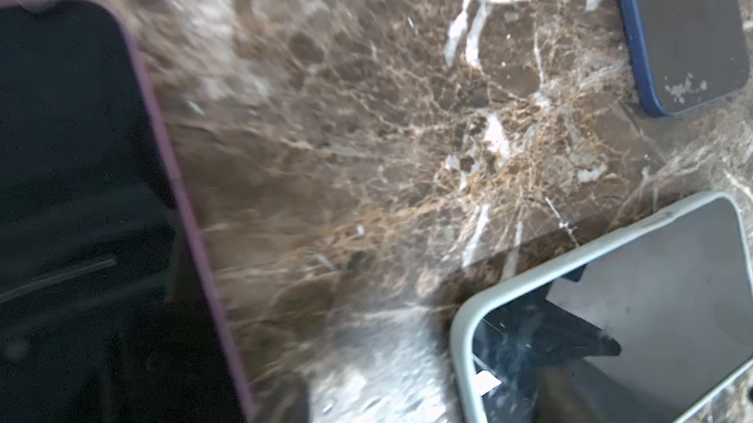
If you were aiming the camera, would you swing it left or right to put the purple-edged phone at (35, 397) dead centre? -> left
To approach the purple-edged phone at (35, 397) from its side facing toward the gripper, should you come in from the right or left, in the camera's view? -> right
